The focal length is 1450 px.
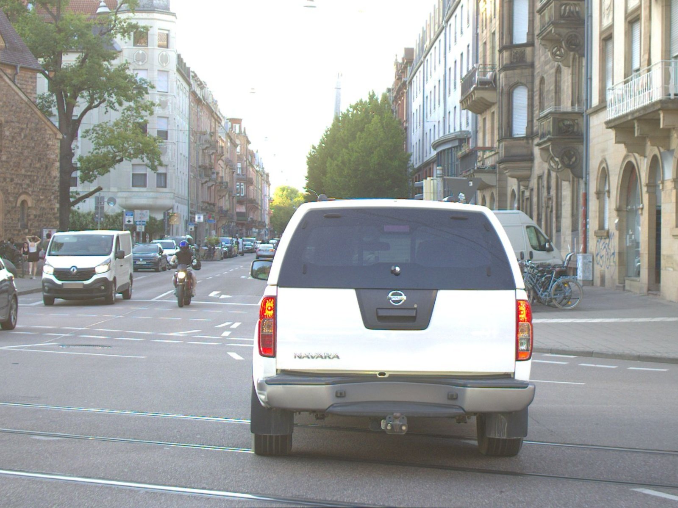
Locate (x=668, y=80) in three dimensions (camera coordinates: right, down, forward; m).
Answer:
(8.31, -4.35, 36.58)

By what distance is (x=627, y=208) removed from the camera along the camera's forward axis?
41.1m

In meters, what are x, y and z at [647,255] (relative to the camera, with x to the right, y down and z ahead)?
(8.59, 0.05, 40.47)

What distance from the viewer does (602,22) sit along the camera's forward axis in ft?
147

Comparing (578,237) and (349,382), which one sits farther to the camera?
(578,237)

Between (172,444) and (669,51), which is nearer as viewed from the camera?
(172,444)

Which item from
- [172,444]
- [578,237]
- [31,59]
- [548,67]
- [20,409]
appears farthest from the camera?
[31,59]

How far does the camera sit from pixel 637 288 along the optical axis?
39.4 meters

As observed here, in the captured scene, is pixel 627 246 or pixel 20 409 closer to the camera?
pixel 20 409

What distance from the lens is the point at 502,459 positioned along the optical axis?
31.2 ft

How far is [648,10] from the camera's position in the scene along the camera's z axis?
38939 mm

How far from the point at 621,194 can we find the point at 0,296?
22.8 m

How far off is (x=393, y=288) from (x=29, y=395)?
21.9ft

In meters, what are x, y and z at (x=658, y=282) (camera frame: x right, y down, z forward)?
(8.18, 0.74, 37.22)

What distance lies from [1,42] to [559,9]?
1249 inches

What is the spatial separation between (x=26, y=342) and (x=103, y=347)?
141 centimetres

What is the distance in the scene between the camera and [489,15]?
7858 centimetres

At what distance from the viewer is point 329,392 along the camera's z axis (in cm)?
871

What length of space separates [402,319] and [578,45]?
38.2m

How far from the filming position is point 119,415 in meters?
12.8

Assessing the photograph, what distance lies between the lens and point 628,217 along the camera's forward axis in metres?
41.0

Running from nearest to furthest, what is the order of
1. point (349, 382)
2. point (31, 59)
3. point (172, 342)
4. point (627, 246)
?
point (349, 382)
point (172, 342)
point (627, 246)
point (31, 59)

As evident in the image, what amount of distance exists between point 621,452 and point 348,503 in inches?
124
